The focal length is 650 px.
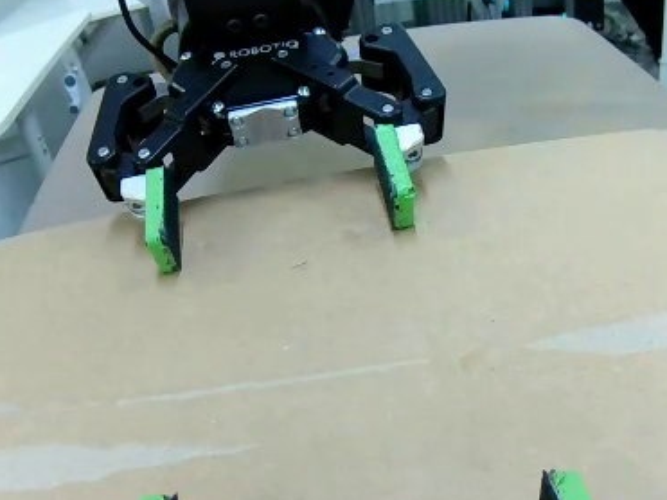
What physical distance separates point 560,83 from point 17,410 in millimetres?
540

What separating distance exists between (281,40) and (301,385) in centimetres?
17.5

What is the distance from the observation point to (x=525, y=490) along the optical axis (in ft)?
0.496

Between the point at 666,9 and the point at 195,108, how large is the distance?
6.076 ft

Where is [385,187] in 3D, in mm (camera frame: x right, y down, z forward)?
(21, -25, 257)

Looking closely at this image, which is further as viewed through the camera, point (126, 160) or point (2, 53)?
point (2, 53)

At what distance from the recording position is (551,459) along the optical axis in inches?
6.21

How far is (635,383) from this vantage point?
174mm

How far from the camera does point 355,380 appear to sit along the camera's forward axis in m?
0.189

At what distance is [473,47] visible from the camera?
669 mm

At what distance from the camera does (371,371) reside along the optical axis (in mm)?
192

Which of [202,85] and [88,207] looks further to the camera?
[88,207]

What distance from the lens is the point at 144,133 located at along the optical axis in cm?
28.7

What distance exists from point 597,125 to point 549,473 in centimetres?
44.5

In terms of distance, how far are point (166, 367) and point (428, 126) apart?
14.9 centimetres

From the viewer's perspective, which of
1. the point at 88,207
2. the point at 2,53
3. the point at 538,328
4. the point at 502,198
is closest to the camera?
the point at 538,328

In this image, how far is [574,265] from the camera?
22.5 cm

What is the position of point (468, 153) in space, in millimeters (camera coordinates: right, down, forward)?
(62, -45, 294)

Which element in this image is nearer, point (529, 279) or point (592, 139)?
point (529, 279)

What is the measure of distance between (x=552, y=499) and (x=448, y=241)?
0.134m

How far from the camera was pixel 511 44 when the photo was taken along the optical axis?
26.16 inches

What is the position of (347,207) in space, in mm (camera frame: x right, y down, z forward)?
(6, -18, 273)

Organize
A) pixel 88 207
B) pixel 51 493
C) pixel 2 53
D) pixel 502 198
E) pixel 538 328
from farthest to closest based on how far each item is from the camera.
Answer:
pixel 2 53 → pixel 88 207 → pixel 502 198 → pixel 538 328 → pixel 51 493
